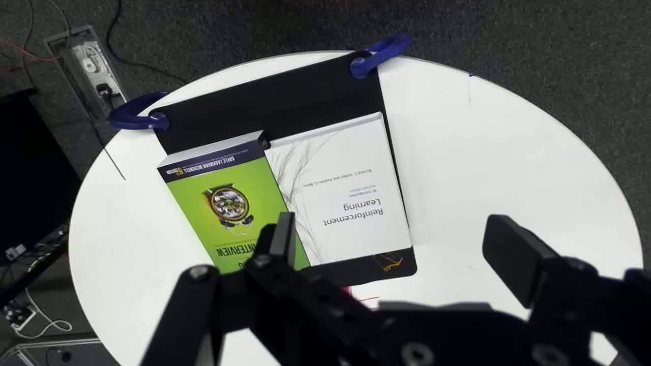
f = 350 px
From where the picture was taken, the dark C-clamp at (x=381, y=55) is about 0.47 m away.
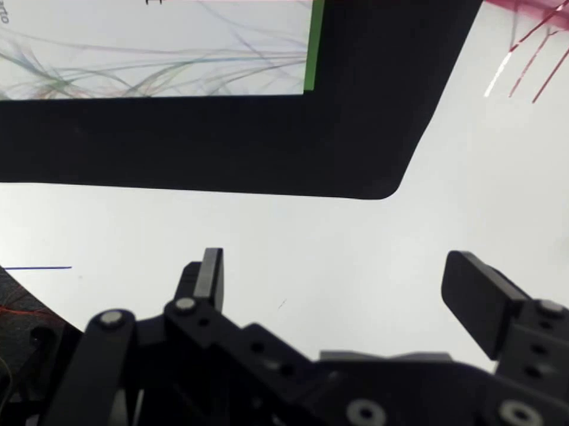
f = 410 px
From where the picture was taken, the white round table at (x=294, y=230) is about 0.44 m away.
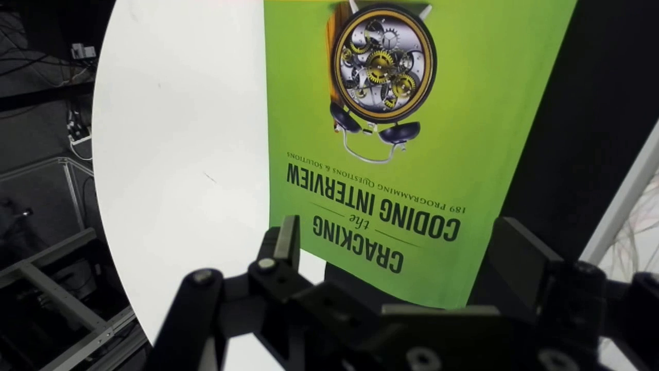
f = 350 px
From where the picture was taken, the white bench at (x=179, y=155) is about 0.42 m away.
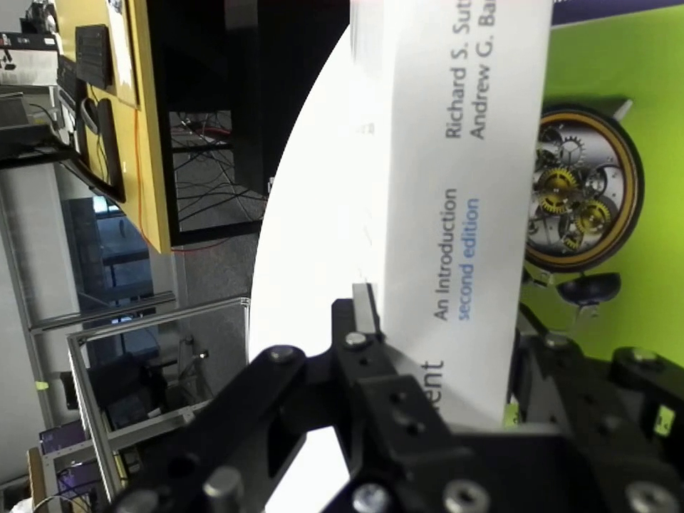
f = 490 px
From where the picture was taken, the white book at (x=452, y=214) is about 0.12 m away.
